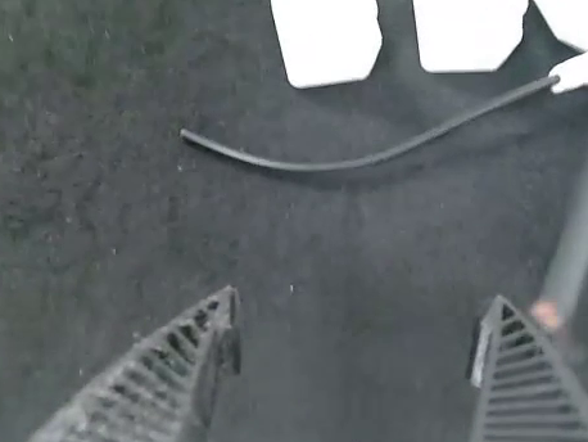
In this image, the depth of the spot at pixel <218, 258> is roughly 17.8 centimeters.
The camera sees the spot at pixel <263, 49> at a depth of 19.8 centimeters.
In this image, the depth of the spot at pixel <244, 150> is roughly 18.8 centimeters.
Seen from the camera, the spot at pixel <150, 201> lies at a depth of 18.1 centimeters.
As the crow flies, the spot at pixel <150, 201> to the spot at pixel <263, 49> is 6.5 centimeters.
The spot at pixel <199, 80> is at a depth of 19.3 centimeters.
